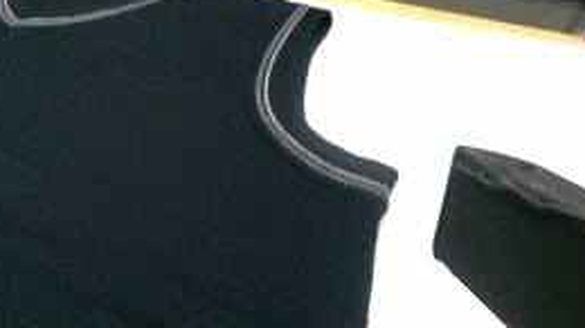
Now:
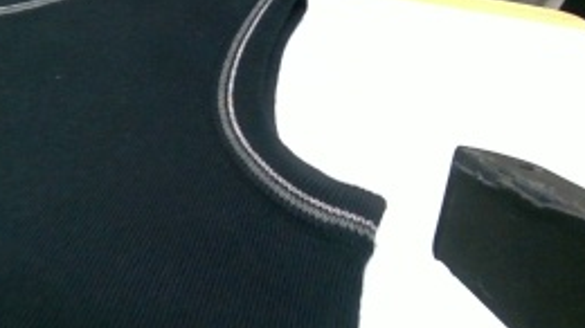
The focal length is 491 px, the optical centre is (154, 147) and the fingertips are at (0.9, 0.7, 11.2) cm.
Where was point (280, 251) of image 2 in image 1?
[309, 205]
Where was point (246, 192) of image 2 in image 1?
[280, 163]
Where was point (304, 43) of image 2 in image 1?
[331, 55]
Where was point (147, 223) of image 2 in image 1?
[199, 183]
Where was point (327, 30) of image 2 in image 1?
[350, 43]
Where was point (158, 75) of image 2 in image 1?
[204, 74]
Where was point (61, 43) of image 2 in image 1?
[120, 47]
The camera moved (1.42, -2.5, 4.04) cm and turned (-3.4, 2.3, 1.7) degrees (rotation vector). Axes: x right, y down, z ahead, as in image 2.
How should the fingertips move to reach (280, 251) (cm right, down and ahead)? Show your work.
Same point in image 1: (309, 205)
Lens distortion: small
Without the rotation = (309, 205) rotated by (3.4, -2.3, -1.7) degrees = (288, 171)
Parallax in y = 171 - 251 = -80 px
Pixels from centre = 171 - 147 = 24 px
Depth = (focal length * move down - pixels from centre * move ahead) / parallax = (491 * (-2.5) - 24 * 4.04) / (-80) = (-1227.5 - 96.96) / (-80) = -1324.46 / (-80) = 16.6 cm
Right of the camera = (x - centre x) * depth / focal length = (280 - 154) * 16.6 / 491 = 4.3 cm
Down from the camera = (y - centre y) * depth / focal length = (251 - 147) * 16.6 / 491 = 3.5 cm
From the fingertips = (right, down, depth) - fingertips = (4.3, 3.5, 16.6) - (0.9, 0.7, 11.2) = (3.4, 2.8, 5.4) cm
Would the fingertips close on that exact spot? no
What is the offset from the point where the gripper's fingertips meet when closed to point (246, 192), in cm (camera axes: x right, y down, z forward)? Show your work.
Same point in image 1: (280, 163)
Lens distortion: small
Without the rotation = (280, 163) rotated by (3.4, -2.3, -1.7) degrees = (259, 130)
Parallax in y = 130 - 192 = -62 px
Pixels from centre = 130 - 147 = -17 px
Depth = (focal length * move down - pixels from centre * move ahead) / parallax = (491 * (-2.5) - (-17) * 4.04) / (-62) = (-1227.5 - (-68.68)) / (-62) = -1158.82 / (-62) = 18.7 cm
Right of the camera = (x - centre x) * depth / focal length = (246 - 154) * 18.7 / 491 = 3.5 cm
Down from the camera = (y - centre y) * depth / focal length = (192 - 147) * 18.7 / 491 = 1.7 cm
From the fingertips = (right, down, depth) - fingertips = (3.5, 1.7, 18.7) - (0.9, 0.7, 11.2) = (2.6, 1.0, 7.5) cm
Would the fingertips close on that exact spot? no
